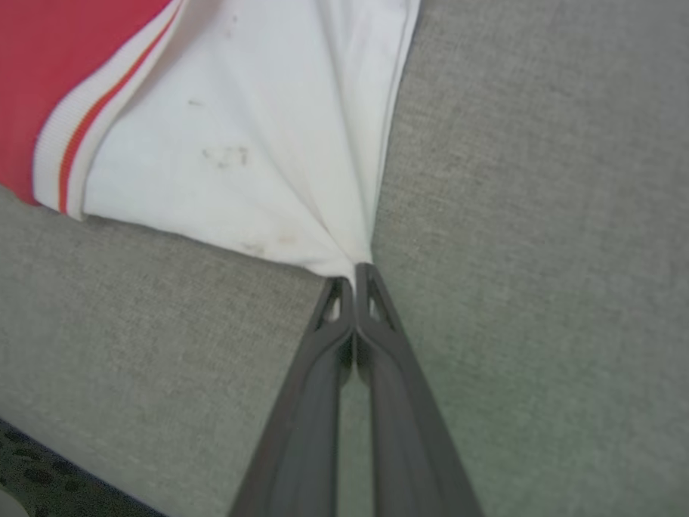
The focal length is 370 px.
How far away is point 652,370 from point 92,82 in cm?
24.0

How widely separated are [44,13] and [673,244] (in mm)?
266

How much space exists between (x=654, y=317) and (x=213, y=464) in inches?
6.79

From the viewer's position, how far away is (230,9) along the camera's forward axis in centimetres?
14.0

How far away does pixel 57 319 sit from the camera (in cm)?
14.5

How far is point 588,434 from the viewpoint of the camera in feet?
0.429

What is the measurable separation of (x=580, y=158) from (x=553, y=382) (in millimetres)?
86

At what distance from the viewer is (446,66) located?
0.142 meters

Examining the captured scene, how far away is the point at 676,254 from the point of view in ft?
0.438

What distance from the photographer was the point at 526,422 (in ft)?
0.431

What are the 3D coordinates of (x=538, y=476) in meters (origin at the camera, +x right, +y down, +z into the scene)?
(0.071, 0.080, 0.130)

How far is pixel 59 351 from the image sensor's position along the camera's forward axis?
0.145 meters

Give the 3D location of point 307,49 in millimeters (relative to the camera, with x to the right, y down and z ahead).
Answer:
(-14, -78, 135)

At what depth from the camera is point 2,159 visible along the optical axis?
14.3 centimetres

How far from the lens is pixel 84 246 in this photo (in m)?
0.146

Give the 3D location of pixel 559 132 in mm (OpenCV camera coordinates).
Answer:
(84, -49, 139)

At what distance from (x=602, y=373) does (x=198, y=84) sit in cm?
18.7

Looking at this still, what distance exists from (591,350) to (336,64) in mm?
143
